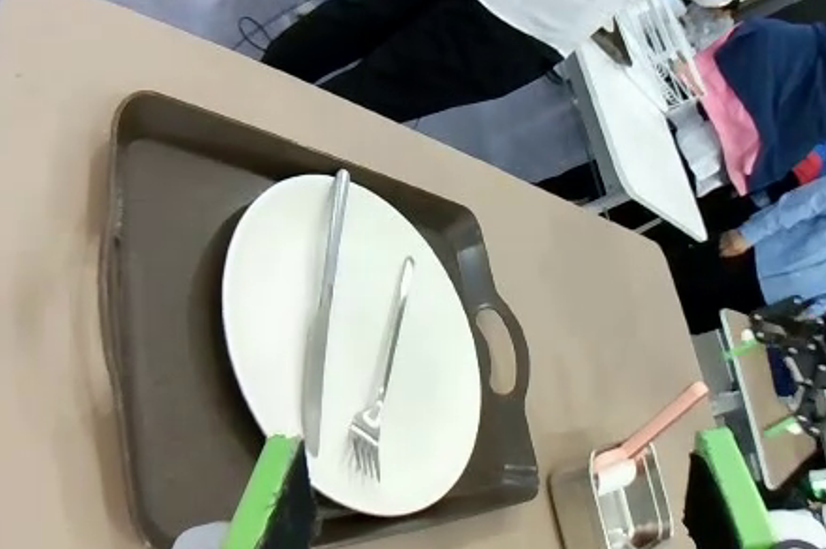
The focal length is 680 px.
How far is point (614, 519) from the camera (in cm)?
73.7
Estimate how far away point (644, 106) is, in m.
1.702
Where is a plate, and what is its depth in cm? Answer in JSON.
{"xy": [271, 313], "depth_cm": 42.9}
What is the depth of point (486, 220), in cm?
75.1
